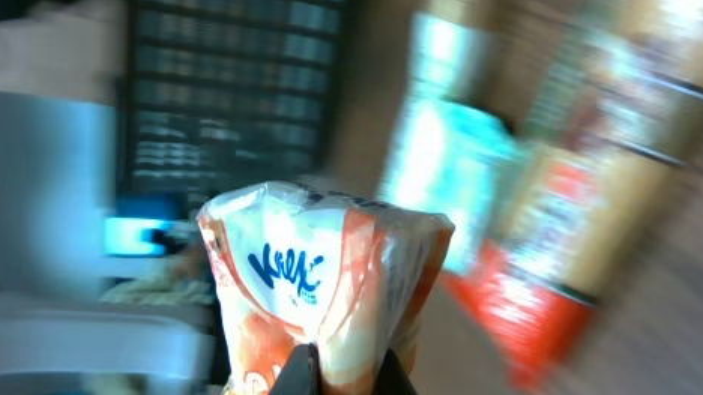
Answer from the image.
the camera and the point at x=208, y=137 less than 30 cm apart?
No.
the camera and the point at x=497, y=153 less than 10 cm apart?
No.
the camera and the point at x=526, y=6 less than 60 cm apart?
Yes.
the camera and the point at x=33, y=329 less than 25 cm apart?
No.
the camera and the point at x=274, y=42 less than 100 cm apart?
Yes.
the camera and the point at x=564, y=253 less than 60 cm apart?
Yes.
